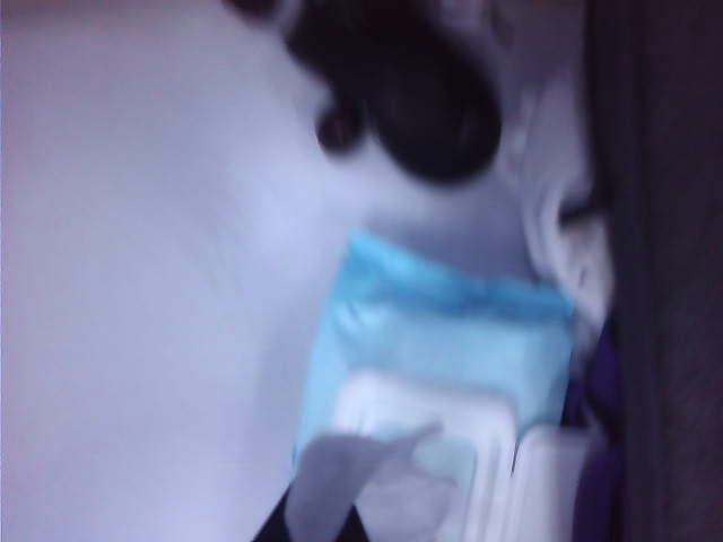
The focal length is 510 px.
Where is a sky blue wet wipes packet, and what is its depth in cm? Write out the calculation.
Location: (402, 315)
Edge pixels: (316, 338), (565, 388)
Span in the image = √((565 − 316)² + (388 − 338)²) = 254 px
Physical span ≈ 11.7 cm
Depth = focal length × physical span / span in the image = 510 × 11.7 / 254 = 23.5 cm
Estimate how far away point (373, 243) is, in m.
0.270
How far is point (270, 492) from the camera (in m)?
0.288
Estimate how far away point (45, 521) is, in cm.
30.0
